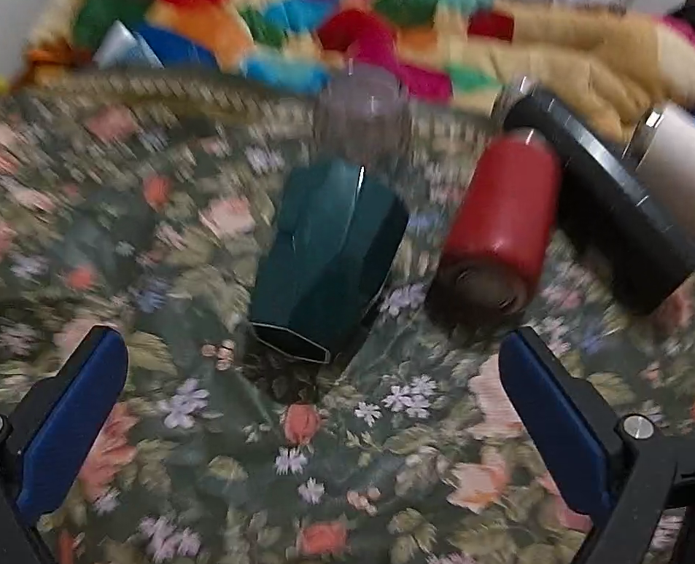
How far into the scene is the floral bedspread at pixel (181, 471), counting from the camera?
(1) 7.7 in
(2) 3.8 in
1
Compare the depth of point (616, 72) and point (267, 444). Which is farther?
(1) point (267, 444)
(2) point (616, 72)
2
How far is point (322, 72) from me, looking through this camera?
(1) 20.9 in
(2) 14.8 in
1
